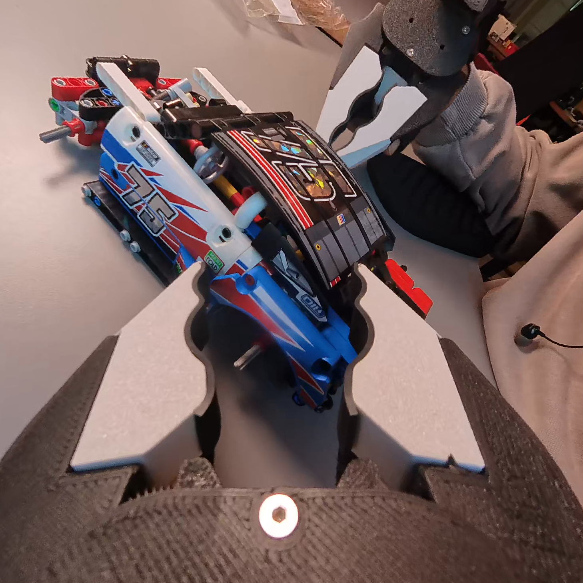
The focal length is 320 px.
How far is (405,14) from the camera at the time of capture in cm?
24.5

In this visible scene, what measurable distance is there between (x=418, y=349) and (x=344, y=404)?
0.090ft

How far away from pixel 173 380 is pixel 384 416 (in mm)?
49

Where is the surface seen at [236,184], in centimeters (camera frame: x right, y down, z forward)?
(-2.8, -5.1, 15.6)

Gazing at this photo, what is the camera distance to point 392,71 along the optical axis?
265 millimetres

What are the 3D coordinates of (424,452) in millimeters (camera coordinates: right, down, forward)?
(26, 32, 64)

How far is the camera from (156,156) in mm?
145

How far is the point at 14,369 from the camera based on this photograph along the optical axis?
11.5 cm

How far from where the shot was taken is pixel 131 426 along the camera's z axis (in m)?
0.07

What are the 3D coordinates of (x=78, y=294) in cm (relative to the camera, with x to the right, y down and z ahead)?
(-9.5, 0.2, 14.0)

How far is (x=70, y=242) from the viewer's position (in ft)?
0.49

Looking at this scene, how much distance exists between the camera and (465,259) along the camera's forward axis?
38.0 centimetres

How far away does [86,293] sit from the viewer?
142mm

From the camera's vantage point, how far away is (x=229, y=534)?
0.155 ft

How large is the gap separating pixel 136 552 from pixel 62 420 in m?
0.04
